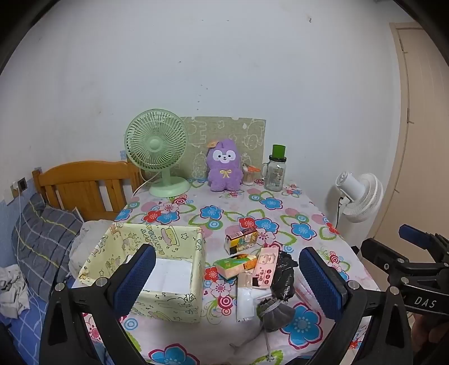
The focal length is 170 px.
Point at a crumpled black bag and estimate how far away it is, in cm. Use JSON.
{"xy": [283, 276], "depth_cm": 28.3}
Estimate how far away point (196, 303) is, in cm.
19.9
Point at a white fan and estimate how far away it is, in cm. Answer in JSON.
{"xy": [359, 196], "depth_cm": 69.8}
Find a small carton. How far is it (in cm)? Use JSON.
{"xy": [241, 239], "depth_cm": 37.3}
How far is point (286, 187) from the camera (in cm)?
74.5
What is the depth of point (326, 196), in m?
0.92
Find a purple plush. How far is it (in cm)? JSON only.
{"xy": [224, 166], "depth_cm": 66.7}
